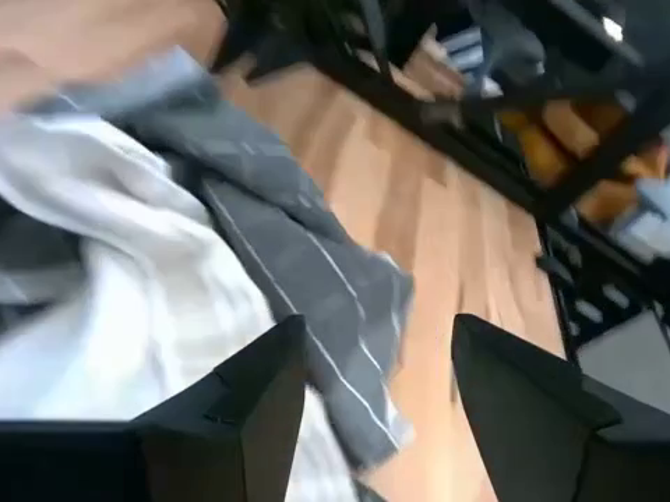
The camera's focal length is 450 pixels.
Operator: Say the depth of the spot at <489, 124>. Tell me briefly.
Robot: Close to 67.6 cm.
Operator: How far does the spot at <208, 250> lie from the point of view of this shot? Tell me briefly.
Robot: The spot at <208, 250> sits about 23.8 cm away.
Operator: I want to know how far the spot at <412, 385> is from the spot at <115, 23>. Tell me briefly.
Robot: The distance is about 43.4 cm.
